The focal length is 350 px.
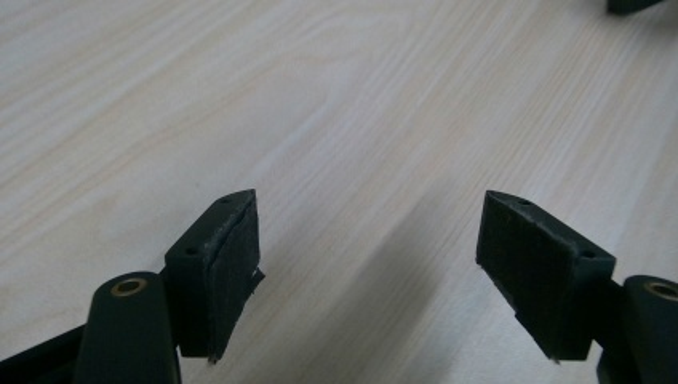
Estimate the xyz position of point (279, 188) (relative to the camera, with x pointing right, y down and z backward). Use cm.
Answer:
(-2.2, -0.2, -12.9)

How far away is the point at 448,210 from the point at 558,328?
6.6 centimetres

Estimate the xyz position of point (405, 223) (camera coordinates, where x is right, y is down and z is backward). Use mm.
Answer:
(24, 11, -128)

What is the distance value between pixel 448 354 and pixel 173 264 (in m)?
0.092

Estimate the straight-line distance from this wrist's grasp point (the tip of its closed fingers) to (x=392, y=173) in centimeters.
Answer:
2.9

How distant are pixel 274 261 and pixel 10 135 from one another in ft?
0.356

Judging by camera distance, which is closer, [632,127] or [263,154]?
[263,154]

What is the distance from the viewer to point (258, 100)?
0.142 m

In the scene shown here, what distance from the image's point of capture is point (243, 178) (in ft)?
0.424

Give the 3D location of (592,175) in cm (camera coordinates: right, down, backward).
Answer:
(10.5, -0.7, -14.3)

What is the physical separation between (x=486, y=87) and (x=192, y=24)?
0.440ft

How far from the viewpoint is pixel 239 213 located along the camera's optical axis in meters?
0.082

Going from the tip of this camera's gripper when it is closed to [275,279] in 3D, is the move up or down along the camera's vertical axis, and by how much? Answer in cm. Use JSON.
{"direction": "down", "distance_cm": 2.2}

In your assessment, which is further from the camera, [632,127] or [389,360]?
[632,127]

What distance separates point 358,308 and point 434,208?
46 millimetres

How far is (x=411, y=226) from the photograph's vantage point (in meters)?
0.128

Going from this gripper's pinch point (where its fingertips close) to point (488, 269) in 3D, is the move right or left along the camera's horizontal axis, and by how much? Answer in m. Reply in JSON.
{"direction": "right", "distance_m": 0.031}

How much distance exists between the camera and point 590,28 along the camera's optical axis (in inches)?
6.89

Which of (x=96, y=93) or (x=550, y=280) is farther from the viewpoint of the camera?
(x=96, y=93)

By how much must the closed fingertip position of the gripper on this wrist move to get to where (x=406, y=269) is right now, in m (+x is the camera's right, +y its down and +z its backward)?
(0.014, 0.020, -0.009)

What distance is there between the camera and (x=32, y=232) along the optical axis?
115mm

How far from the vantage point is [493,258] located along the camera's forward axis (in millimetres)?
93

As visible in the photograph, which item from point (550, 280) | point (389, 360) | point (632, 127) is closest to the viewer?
point (550, 280)

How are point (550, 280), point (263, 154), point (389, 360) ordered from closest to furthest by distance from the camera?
point (550, 280) → point (389, 360) → point (263, 154)

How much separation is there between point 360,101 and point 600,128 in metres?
0.107

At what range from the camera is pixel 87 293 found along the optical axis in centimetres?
11.0

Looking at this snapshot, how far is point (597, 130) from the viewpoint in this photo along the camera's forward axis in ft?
0.498
